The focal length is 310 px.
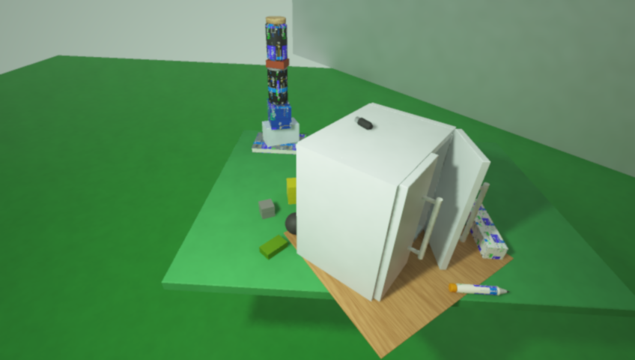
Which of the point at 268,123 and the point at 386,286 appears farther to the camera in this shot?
the point at 268,123

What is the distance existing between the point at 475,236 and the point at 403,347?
810 millimetres

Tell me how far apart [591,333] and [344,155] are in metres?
1.685

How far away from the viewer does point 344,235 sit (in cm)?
60.2

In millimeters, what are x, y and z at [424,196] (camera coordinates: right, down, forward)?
(201, 30, 581)

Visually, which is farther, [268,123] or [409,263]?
[268,123]

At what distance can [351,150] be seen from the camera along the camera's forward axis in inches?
22.13

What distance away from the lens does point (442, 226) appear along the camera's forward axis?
70.6 cm

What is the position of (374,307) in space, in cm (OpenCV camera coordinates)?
(11.5, 25.9, 63.0)

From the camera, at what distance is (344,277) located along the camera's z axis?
66.4 cm

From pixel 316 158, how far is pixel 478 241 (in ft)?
1.635

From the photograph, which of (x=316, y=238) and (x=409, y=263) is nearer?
(x=316, y=238)

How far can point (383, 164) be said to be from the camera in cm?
52.6

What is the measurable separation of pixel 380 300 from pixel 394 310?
33 millimetres

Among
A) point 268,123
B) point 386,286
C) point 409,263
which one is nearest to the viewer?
point 386,286

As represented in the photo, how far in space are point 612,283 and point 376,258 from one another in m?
0.581

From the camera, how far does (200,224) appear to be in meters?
0.813

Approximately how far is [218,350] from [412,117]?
48.62 inches

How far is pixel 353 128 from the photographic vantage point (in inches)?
25.07

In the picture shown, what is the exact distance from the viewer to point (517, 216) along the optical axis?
884 mm

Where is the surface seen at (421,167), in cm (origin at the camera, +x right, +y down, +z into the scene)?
(17.5, -2.1, 52.2)

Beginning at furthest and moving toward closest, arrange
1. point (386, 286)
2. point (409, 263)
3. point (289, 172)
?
point (289, 172)
point (409, 263)
point (386, 286)

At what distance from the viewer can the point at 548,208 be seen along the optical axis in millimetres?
920
